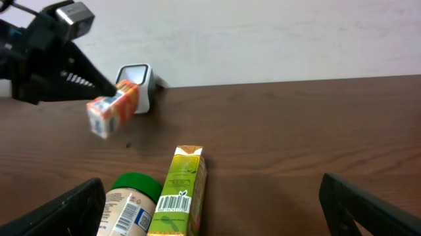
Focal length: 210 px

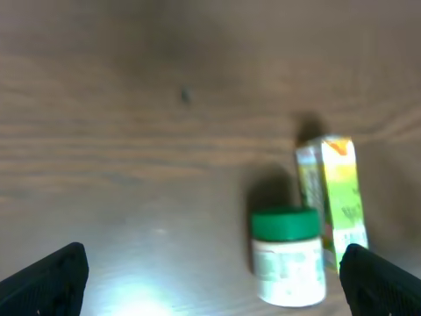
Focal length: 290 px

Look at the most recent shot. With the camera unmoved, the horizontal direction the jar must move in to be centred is left.
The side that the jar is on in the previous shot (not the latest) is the left.
